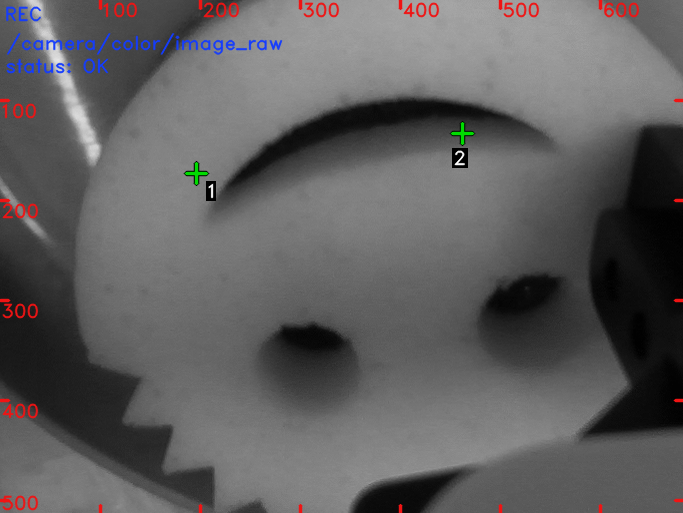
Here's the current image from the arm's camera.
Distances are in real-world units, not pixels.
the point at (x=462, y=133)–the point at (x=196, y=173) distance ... 1.6 inches
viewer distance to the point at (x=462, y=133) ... 6.3 inches
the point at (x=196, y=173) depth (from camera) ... 6.2 inches
